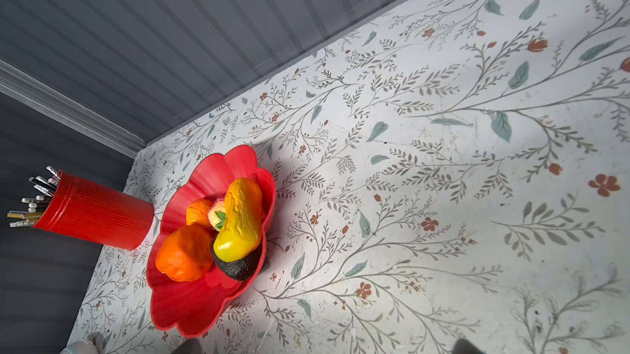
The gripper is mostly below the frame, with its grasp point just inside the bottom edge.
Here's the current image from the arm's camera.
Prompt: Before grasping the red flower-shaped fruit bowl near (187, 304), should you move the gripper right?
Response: nope

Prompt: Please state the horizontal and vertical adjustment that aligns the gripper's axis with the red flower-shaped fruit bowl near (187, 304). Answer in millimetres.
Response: 194 millimetres to the left, 185 millimetres down

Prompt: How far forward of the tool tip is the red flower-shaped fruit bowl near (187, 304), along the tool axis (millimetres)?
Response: 202 millimetres

